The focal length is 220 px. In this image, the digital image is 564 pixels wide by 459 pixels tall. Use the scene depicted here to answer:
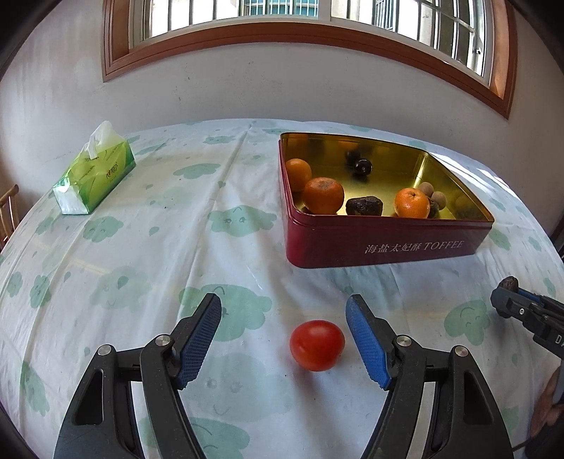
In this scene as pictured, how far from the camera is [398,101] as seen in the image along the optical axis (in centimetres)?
49.2

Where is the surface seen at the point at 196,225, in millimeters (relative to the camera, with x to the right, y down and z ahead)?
(-84, -13, 199)

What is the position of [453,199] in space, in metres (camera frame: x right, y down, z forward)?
(0.234, -0.055, 0.227)

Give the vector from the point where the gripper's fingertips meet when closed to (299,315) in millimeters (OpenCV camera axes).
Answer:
(11, 17, 11)

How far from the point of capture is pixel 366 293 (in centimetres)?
15.5

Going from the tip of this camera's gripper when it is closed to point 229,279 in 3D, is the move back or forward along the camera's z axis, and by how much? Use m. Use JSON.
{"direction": "forward", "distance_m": 0.029}

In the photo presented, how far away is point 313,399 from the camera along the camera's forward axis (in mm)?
101

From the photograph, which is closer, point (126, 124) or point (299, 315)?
point (299, 315)

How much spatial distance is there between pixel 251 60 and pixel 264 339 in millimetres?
651

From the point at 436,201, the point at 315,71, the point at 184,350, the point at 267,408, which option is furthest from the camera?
the point at 315,71

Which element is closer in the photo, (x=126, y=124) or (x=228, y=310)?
(x=228, y=310)

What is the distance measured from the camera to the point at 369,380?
108 mm

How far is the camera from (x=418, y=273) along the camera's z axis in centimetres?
16.8

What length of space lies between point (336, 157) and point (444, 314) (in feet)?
0.787

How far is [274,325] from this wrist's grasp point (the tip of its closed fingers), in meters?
0.023

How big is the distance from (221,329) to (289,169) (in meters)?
0.170

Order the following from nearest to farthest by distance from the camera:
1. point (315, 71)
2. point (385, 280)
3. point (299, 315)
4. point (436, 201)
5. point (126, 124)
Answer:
point (299, 315) < point (385, 280) < point (436, 201) < point (315, 71) < point (126, 124)

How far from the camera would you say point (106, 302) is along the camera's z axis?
0.435ft

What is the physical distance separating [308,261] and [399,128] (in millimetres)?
637

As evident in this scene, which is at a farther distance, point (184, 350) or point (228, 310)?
point (228, 310)

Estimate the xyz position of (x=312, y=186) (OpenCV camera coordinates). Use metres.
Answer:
(0.027, -0.050, 0.201)

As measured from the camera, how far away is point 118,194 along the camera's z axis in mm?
241

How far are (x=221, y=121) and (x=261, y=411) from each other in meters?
0.532

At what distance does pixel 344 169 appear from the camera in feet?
0.958

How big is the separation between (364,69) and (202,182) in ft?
1.828

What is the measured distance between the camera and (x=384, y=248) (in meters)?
0.160

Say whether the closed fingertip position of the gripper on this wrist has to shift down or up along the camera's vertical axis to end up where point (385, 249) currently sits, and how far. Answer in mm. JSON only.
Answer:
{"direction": "up", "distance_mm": 26}
